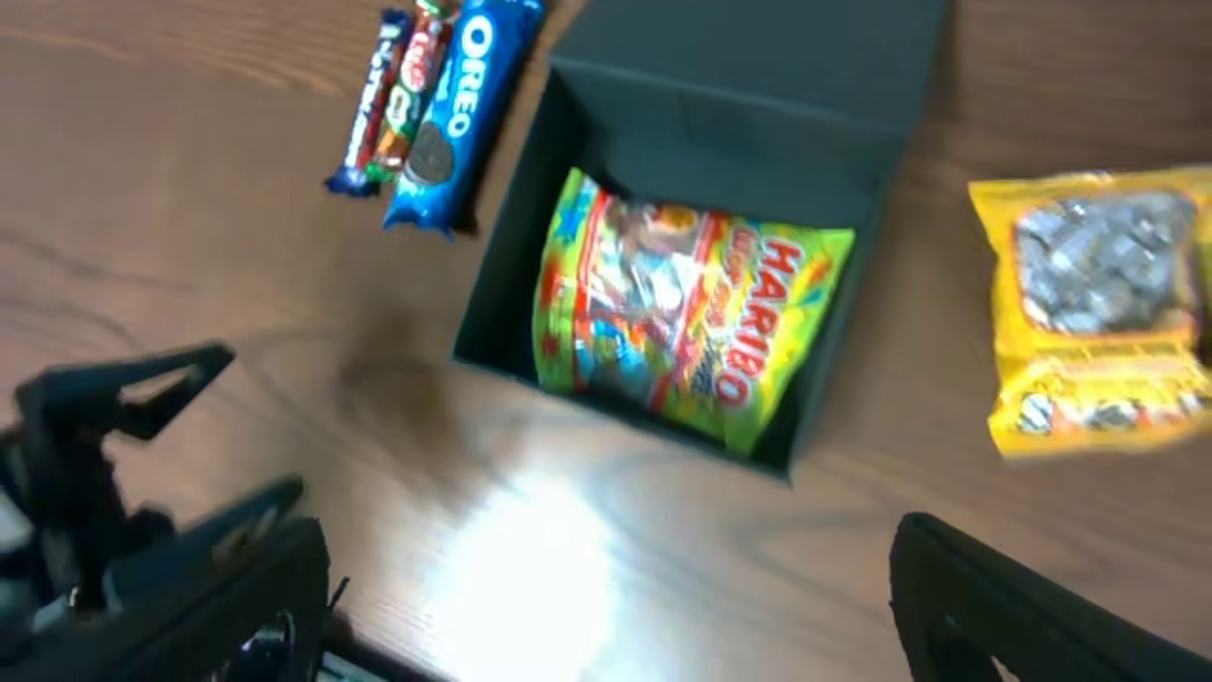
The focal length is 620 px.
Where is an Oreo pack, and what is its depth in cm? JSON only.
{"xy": [464, 120], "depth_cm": 41.2}
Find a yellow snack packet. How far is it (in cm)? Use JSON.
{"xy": [1101, 235], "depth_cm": 30.8}
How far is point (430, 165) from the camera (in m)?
0.410
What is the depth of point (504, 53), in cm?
41.8
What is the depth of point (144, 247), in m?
0.526
